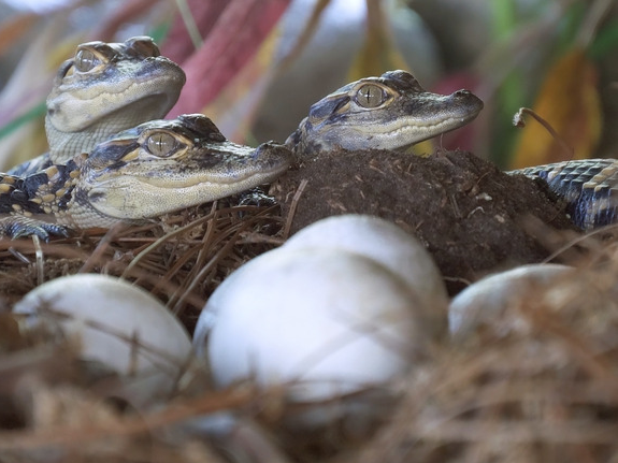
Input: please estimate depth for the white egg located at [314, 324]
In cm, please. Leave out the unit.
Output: 26.3
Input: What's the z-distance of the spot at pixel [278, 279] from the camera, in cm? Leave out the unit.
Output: 26.9
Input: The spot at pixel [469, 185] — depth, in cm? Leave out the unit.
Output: 35.2
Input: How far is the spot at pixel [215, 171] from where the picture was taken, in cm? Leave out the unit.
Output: 36.9
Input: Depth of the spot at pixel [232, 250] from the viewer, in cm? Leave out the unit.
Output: 35.0
